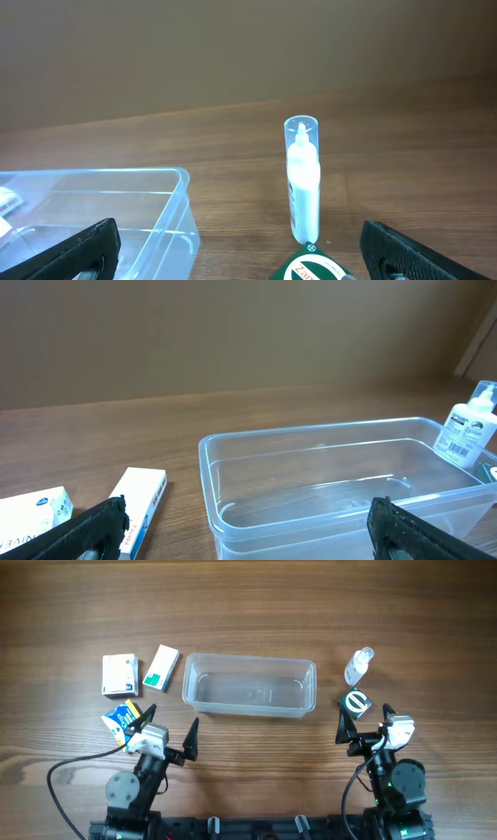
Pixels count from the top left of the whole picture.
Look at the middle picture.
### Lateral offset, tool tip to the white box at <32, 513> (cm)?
left: 21.4

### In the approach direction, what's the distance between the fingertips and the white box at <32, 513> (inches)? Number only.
4.3

